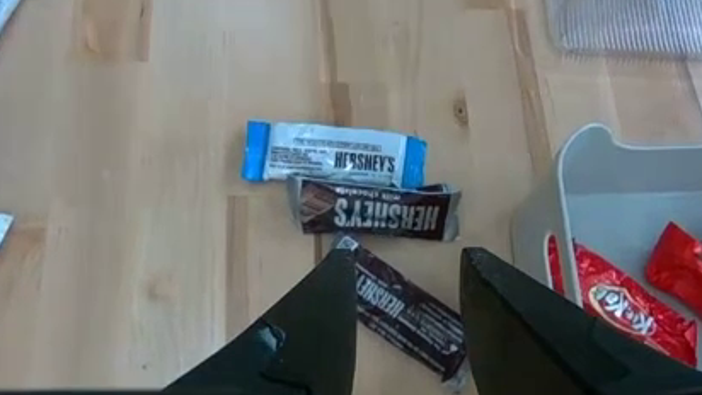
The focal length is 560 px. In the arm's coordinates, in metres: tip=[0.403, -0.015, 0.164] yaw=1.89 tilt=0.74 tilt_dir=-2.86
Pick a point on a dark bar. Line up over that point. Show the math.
Dark bar: at (402, 314)
Where the gripper would land: (378, 355)
Gap right in the image ≈ 0.011 m
Gap up in the image ≈ 0.018 m
Image right, in the arm's axes = (cos(yaw), sin(yaw)) = (cos(1.89), sin(1.89)) = (-0.314, 0.949)
Image up, in the arm's axes = (-sin(yaw), cos(yaw)) = (-0.949, -0.314)
Move = gap right × image right + gap up × image up = 0.011 × (-0.314, 0.949) + 0.018 × (-0.949, -0.314) = (-0.021, 0.005) m
Target = tip + move = (0.403, -0.015) + (-0.021, 0.005) = (0.382, -0.010) m
Distance to move = √((-0.021)² + 0.005²) = 0.022 m
Lined up before the move (within 0.02 m)? 0.022 ≥ 0.02, so no
